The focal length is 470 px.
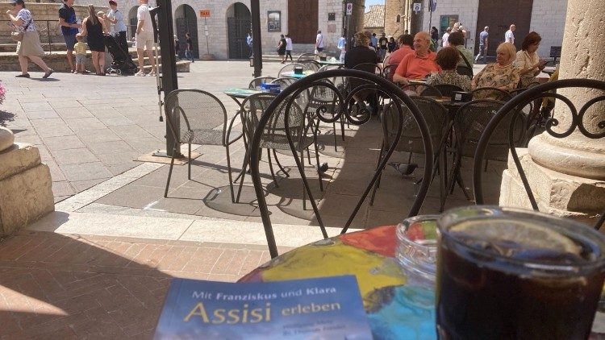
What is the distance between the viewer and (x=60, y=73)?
12.7 m

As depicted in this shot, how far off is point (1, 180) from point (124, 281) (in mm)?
1257

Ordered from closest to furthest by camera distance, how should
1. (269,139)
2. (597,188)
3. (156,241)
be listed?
(597,188)
(156,241)
(269,139)

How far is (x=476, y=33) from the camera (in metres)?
28.0

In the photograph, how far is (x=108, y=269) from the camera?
106 inches

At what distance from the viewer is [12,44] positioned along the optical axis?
1555cm

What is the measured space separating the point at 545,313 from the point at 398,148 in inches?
140

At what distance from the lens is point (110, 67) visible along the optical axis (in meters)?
13.8

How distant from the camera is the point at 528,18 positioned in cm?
2712

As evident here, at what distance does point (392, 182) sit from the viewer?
14.8 ft

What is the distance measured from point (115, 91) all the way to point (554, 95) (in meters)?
9.57

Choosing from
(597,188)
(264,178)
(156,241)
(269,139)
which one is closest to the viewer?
(597,188)

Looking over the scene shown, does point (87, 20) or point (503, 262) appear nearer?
point (503, 262)

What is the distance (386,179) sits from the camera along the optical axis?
4.61 m

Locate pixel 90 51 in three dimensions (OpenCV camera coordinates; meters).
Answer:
(-6.17, -3.47, 13.63)

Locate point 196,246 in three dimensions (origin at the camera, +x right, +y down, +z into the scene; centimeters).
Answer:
(-68, 49, 298)

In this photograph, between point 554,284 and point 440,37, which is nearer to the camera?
point 554,284

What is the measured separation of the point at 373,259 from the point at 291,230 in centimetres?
224

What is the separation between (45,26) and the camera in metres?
17.9

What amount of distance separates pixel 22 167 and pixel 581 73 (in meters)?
3.47

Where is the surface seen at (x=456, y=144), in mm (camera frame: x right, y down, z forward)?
(1338, -220, 4055)

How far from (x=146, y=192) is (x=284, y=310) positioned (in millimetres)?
3666

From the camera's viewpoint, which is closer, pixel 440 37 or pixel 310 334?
pixel 310 334
